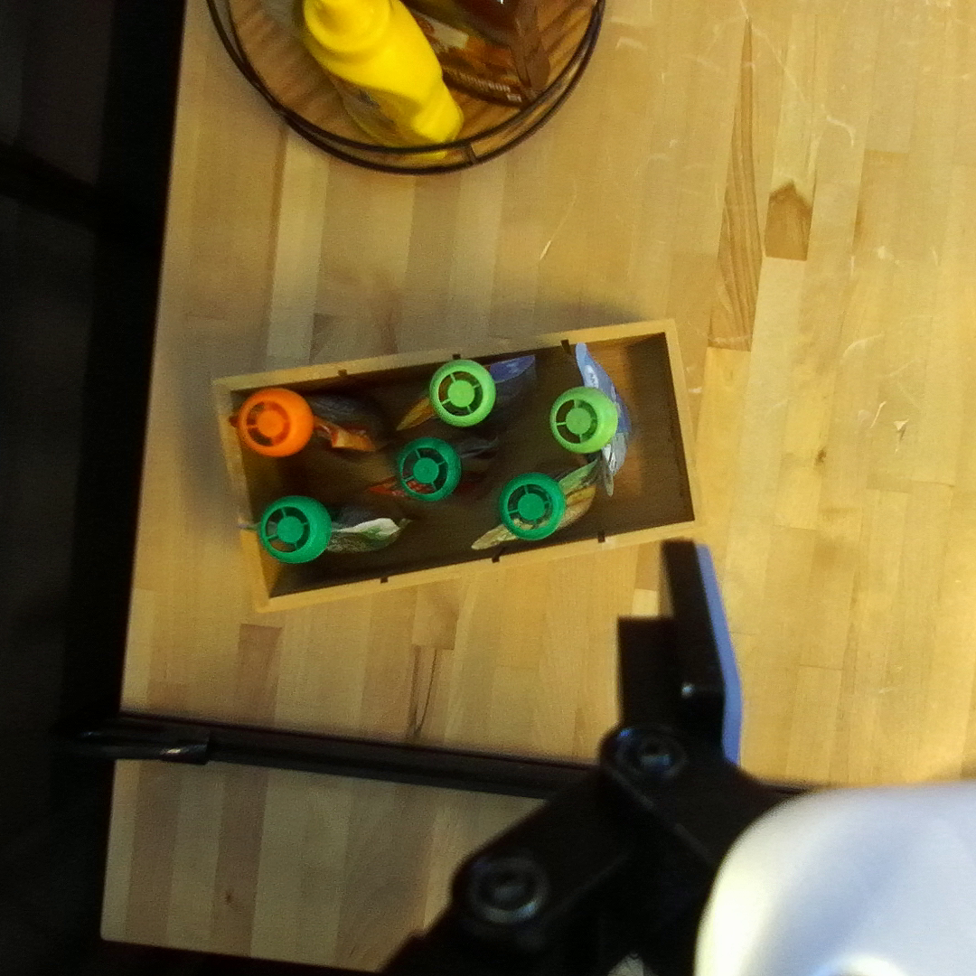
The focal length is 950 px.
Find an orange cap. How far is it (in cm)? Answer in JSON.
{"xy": [276, 421], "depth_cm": 44.7}
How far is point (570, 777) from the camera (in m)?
0.617
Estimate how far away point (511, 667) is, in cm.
62.4
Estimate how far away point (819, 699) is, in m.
0.622
